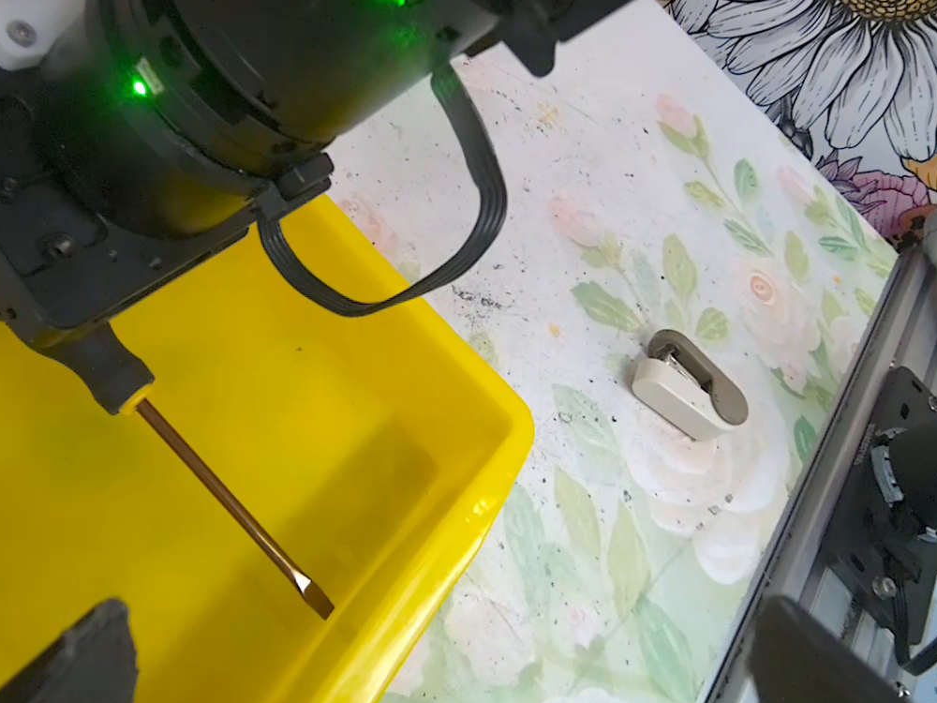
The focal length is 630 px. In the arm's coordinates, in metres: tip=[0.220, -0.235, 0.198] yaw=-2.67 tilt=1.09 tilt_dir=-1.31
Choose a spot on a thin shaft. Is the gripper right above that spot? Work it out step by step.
Thin shaft: at (304, 583)
Where the gripper would land: (287, 694)
Gap right in the image ≈ 0.009 m
Gap up in the image ≈ 0.037 m
Image right, in the arm's axes = (cos(yaw), sin(yaw)) = (cos(-2.67), sin(-2.67)) = (-0.891, -0.454)
Image up, in the arm's axes = (-sin(yaw), cos(yaw)) = (0.454, -0.891)
Move = gap right * image right + gap up * image up = 0.009 * (-0.891, -0.454) + 0.037 * (0.454, -0.891) = (0.009, -0.037) m
Target = tip + move = (0.220, -0.235) + (0.009, -0.037) = (0.229, -0.272) m
Distance to move = sqrt(0.009^2 + (-0.037)^2) = 0.038 m
Lined up (within 0.02 m)? 0.038 >= 0.02, so no
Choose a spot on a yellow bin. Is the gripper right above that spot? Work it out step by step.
Yellow bin: at (10, 504)
Where the gripper would land: (287, 694)
Gap right in the image ≈ -0.101 m
Gap up in the image ≈ 0.058 m
Image right, in the arm's axes = (cos(yaw), sin(yaw)) = (cos(-2.67), sin(-2.67)) = (-0.891, -0.454)
Image up, in the arm's axes = (-sin(yaw), cos(yaw)) = (0.454, -0.891)
Move = gap right * image right + gap up * image up = -0.101 * (-0.891, -0.454) + 0.058 * (0.454, -0.891) = (0.116, -0.006) m
Target = tip + move = (0.220, -0.235) + (0.116, -0.006) = (0.336, -0.241) m
Distance to move = sqrt(0.116^2 + (-0.006)^2) = 0.116 m
Lined up (within 0.02 m)? 0.116 >= 0.02, so no
